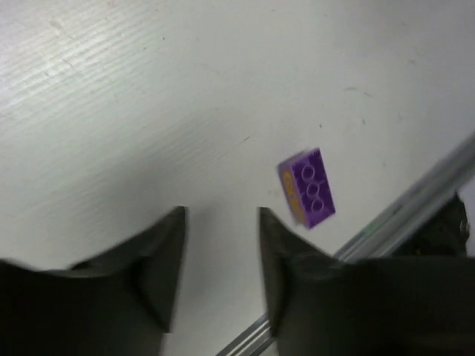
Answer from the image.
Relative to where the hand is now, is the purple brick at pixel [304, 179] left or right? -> right
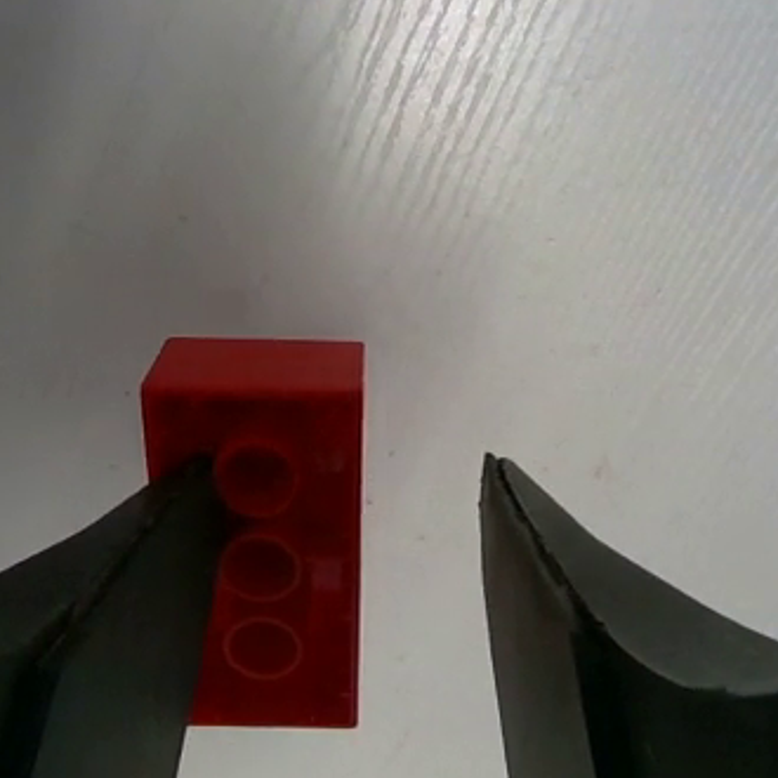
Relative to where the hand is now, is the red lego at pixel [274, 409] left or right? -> left
